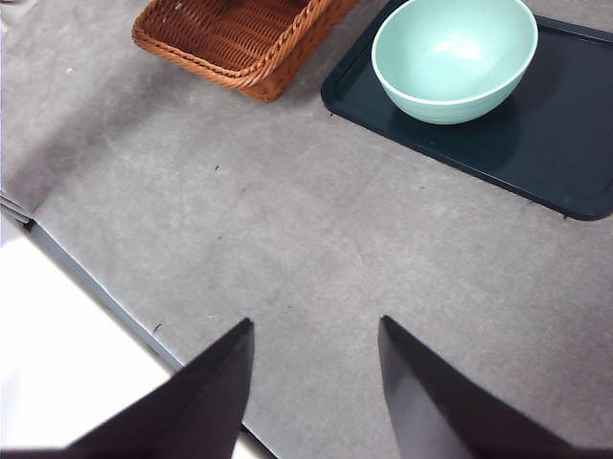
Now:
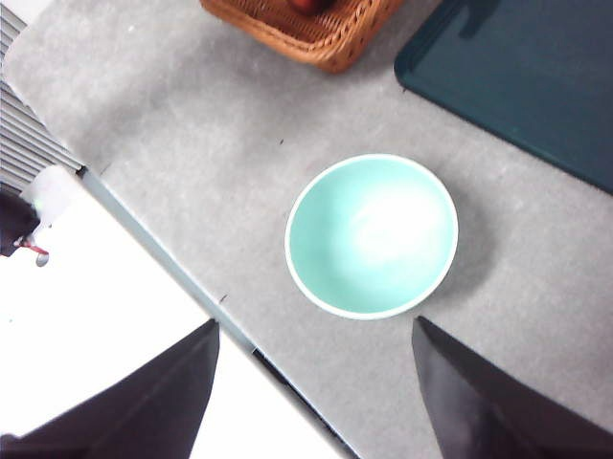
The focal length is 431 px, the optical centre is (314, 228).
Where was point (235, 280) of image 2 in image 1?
[169, 307]
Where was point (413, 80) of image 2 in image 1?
[339, 105]
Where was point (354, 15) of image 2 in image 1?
[277, 44]
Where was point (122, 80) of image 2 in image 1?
[58, 119]
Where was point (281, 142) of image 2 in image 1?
[216, 167]
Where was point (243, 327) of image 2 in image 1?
[178, 355]
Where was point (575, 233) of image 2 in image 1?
[493, 234]
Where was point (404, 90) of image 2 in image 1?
[331, 114]
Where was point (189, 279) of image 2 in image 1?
[122, 311]
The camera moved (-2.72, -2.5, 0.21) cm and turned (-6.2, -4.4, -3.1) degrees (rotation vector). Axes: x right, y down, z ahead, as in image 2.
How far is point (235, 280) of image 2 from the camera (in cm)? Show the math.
In image 1: (169, 307)
Lens distortion: small
Without the rotation = (169, 307) rotated by (6.2, 4.4, 3.1) degrees = (204, 252)
Parallax in x = 204 − 235 = -31 px
Pixels from centre = 204 − 314 = -110 px
Depth = (focal length × move right − pixels from centre × move ahead) ÷ parallax = (431 × (-2.72) − (-110) × 0.21) ÷ (-31) = (-1172.32 − (-23.1)) ÷ (-31) = -1149.22 ÷ (-31) = 37.1 cm
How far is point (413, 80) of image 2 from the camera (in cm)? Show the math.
In image 1: (339, 105)
Lens distortion: small
Without the rotation = (339, 105) rotated by (6.2, 4.4, 3.1) degrees = (382, 54)
Parallax in x = 382 − 413 = -31 px
Pixels from centre = 382 − 314 = 68 px
Depth = (focal length × move right − pixels from centre × move ahead) ÷ parallax = (431 × (-2.72) − 68 × 0.21) ÷ (-31) = (-1172.32 − 14.28) ÷ (-31) = -1186.6 ÷ (-31) = 38.3 cm
